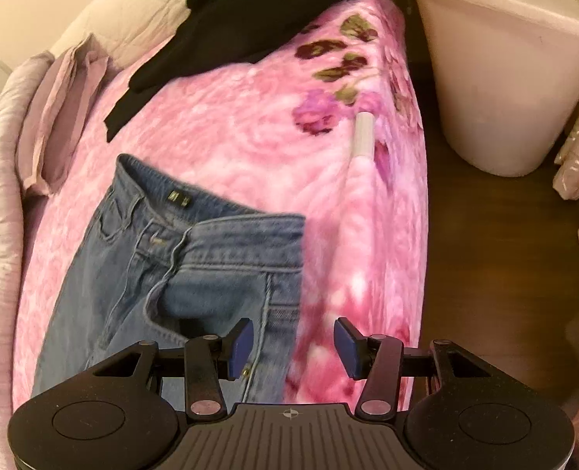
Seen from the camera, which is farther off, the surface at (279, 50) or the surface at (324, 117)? the surface at (279, 50)
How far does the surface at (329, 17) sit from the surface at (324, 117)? 20.4 centimetres
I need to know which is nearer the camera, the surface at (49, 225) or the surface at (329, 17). the surface at (329, 17)
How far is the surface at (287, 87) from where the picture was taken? 29.5 centimetres
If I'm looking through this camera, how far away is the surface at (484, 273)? 61.4 centimetres
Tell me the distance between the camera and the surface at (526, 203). 60.8 centimetres
